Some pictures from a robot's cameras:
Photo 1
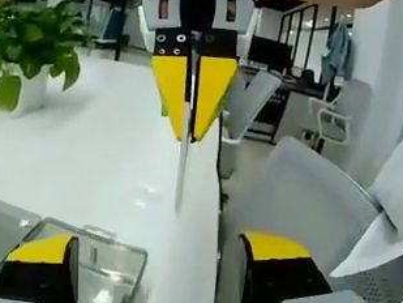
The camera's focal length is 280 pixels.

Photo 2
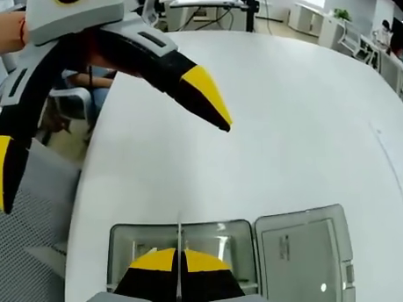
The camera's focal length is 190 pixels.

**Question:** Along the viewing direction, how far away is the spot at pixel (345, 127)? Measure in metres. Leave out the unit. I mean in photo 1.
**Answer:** 2.30

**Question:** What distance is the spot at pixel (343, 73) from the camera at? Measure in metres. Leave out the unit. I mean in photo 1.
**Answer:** 2.52

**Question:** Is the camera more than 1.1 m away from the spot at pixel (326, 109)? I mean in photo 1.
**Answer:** yep

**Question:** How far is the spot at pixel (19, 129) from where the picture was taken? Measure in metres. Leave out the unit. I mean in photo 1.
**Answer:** 0.50

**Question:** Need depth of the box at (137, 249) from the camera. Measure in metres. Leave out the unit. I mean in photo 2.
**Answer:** 0.16

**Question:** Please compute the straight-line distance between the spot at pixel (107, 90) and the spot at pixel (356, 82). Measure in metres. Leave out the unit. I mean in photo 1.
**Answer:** 2.31

